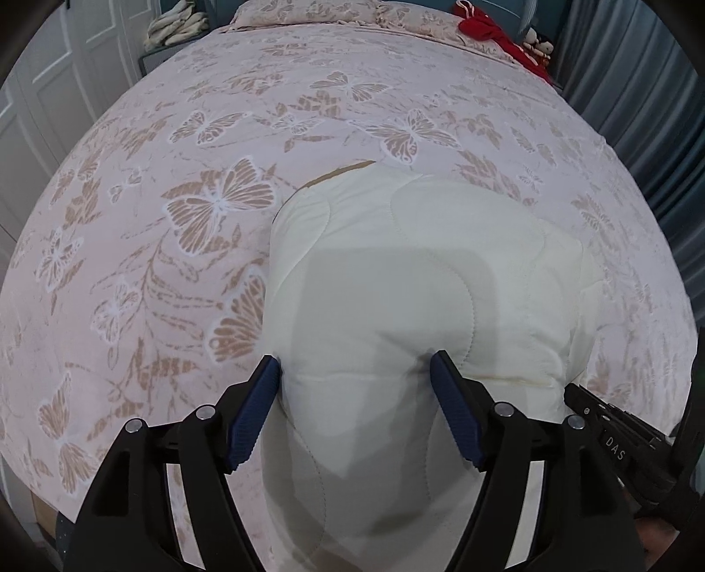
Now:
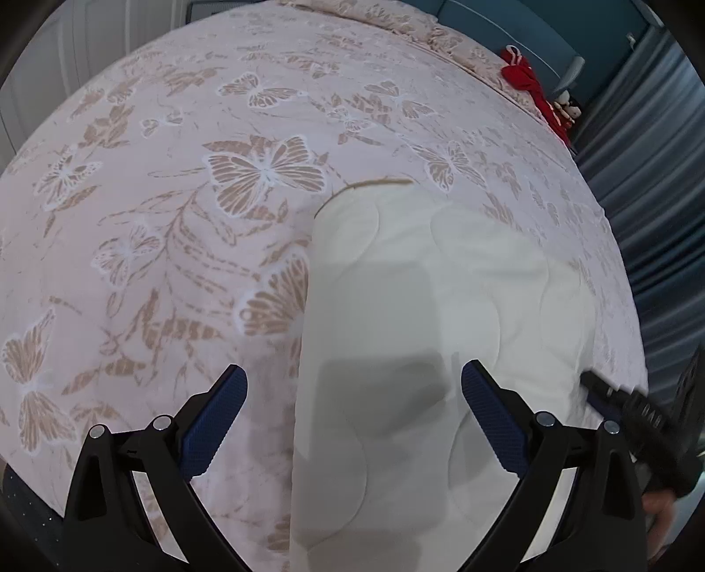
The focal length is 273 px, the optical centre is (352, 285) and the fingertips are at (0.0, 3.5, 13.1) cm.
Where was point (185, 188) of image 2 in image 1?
[151, 241]
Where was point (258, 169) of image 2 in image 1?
[211, 203]
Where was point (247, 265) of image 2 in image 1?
[211, 296]
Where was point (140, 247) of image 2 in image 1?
[124, 303]
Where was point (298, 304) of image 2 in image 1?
[260, 322]
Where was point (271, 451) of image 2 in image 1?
[256, 467]
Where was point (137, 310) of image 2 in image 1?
[130, 358]
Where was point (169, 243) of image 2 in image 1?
[145, 294]
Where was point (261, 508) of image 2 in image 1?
[257, 520]
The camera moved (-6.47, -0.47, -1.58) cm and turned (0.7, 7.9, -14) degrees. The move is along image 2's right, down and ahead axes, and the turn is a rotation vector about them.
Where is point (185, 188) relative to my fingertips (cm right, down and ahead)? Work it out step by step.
In image 1: (151, 241)
Lens distortion: too large to triangulate
Depth ≈ 21.9 cm
Right of the camera ≈ -16.5 cm
Down from the camera ≈ -9.6 cm
Offset = (right, down, depth) - fingertips = (-16.5, -9.6, 21.9) - (0.0, 3.5, 13.1) = (-16.5, -13.1, 8.8) cm
Between the fingers? no
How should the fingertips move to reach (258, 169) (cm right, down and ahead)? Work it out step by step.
In image 1: (211, 203)
Lens distortion: too large to triangulate
Depth ≈ 25.7 cm
Right of the camera ≈ -9.9 cm
Down from the camera ≈ -12.3 cm
Offset = (right, down, depth) - fingertips = (-9.9, -12.3, 25.7) - (0.0, 3.5, 13.1) = (-9.9, -15.8, 12.6) cm
Between the fingers? no
